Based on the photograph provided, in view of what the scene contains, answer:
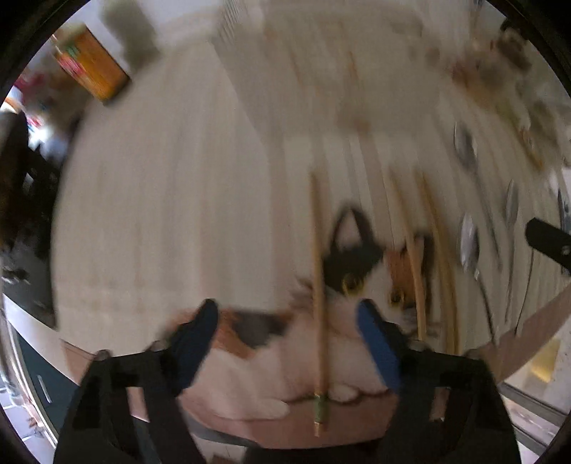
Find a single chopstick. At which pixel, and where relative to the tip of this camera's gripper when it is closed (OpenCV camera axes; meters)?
[318, 286], offset (0.025, -0.003, 0.028)

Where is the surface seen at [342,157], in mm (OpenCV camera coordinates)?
(48, -72, 169)

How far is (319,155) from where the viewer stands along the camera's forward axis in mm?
170

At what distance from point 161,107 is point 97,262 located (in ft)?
0.636

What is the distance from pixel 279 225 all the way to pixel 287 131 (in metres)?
0.085

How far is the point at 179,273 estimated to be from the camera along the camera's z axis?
0.550 ft

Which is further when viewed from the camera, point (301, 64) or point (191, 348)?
point (301, 64)

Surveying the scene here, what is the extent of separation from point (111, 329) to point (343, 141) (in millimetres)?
299

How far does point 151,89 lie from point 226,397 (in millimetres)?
372

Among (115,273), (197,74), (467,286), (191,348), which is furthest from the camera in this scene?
(197,74)

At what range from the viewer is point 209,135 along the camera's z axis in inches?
7.13

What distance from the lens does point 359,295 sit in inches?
6.11

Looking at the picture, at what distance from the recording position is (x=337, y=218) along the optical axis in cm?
16.3

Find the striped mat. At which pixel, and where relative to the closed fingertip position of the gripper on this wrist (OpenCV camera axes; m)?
(161, 196), offset (-0.115, -0.078, 0.047)

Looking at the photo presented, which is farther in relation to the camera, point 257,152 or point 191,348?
point 257,152

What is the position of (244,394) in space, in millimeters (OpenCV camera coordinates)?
(-34, 129, 151)

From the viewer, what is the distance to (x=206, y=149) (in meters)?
0.179

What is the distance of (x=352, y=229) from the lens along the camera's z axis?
0.530ft

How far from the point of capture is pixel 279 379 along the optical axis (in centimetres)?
15.1
